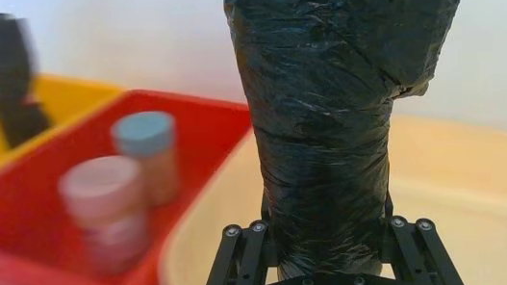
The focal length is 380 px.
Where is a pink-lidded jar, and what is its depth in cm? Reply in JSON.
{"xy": [101, 190], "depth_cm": 27.0}
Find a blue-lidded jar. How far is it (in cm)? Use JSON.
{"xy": [144, 135], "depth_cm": 33.6}
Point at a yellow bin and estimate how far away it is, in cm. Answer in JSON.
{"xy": [67, 98], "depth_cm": 46.7}
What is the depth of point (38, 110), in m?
0.408
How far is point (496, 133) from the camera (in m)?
0.371
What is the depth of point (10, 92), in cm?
37.6
